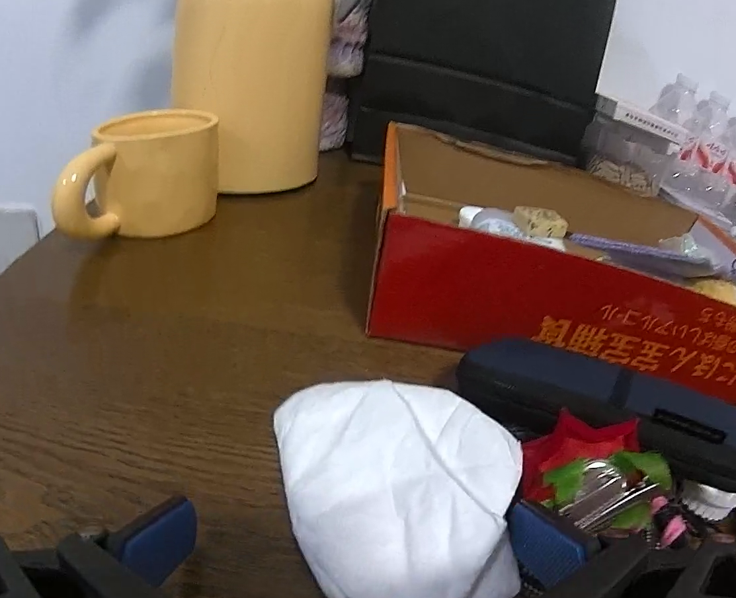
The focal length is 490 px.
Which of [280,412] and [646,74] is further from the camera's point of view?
[646,74]

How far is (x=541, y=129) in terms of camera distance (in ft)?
1.719

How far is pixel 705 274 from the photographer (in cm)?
29.2

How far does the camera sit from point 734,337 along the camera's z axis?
239 mm

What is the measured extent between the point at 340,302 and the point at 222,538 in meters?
0.165

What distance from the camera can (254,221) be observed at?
0.375m

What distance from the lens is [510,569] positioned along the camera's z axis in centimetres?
12.8

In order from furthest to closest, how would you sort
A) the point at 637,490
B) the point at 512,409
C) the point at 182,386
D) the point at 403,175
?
the point at 403,175
the point at 182,386
the point at 512,409
the point at 637,490

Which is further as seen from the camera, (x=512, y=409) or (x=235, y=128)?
(x=235, y=128)

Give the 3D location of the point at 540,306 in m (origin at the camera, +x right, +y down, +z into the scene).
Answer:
(0.088, 0.002, 0.242)

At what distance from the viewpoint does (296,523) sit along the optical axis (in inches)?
5.99

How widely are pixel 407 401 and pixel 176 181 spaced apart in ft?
0.787

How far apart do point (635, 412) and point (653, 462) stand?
0.023 m

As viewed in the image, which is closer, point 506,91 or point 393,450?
point 393,450

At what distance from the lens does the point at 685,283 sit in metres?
0.285

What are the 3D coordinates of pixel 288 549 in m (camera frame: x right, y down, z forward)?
(-0.027, 0.085, 0.151)

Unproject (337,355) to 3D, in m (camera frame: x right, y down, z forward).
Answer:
(-0.015, 0.028, 0.248)

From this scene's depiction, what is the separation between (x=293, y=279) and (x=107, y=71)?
22.90 inches

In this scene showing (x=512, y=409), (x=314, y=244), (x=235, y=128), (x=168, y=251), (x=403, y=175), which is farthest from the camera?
(x=403, y=175)

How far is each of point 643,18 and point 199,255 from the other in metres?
0.655

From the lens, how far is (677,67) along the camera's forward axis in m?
0.553

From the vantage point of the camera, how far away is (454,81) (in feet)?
1.686

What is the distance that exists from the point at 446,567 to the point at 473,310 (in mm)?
147
